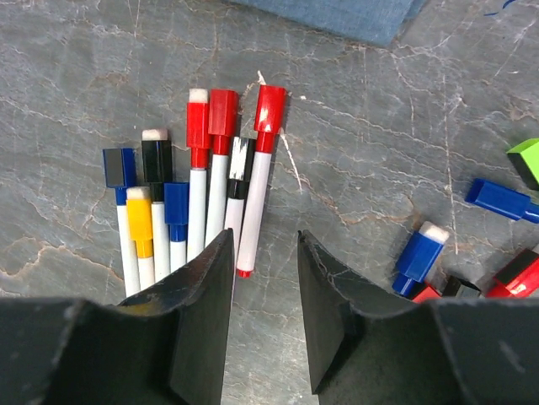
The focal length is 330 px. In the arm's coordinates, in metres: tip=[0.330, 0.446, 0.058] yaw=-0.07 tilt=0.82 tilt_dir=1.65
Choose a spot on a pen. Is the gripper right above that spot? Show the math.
Pen: at (119, 160)
Going straight down, the gripper lands at: (276, 227)
Offset right in the picture ≈ -0.088 m
Offset up in the picture ≈ 0.039 m
Picture right, in the arm's axes = (cos(yaw), sin(yaw)) = (cos(-0.07), sin(-0.07)) = (0.998, -0.070)
Picture up, in the arm's axes = (-sin(yaw), cos(yaw)) = (0.070, 0.998)
Move = offset right × picture right + offset up × picture up = -0.088 × (0.998, -0.070) + 0.039 × (0.070, 0.998) = (-0.085, 0.045) m
New position = tip + move = (0.330, 0.446) + (-0.085, 0.045) = (0.245, 0.491) m
Distance to move = √((-0.085)² + 0.045²) = 0.096 m
Lined up (within 0.02 m)? 0.096 ≥ 0.02, so no
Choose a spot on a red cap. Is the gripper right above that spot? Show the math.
Red cap: at (272, 97)
Going straight down, the gripper lands at: (276, 227)
Offset right in the picture ≈ 0.000 m
Offset up in the picture ≈ 0.069 m
Picture right, in the arm's axes = (cos(yaw), sin(yaw)) = (cos(-0.07), sin(-0.07)) = (0.998, -0.070)
Picture up, in the arm's axes = (-sin(yaw), cos(yaw)) = (0.070, 0.998)
Move = offset right × picture right + offset up × picture up = 0.000 × (0.998, -0.070) + 0.069 × (0.070, 0.998) = (0.005, 0.069) m
New position = tip + move = (0.330, 0.446) + (0.005, 0.069) = (0.335, 0.515) m
Distance to move = √(0.005² + 0.069²) = 0.069 m
Lined up (within 0.02 m)? 0.069 ≥ 0.02, so no
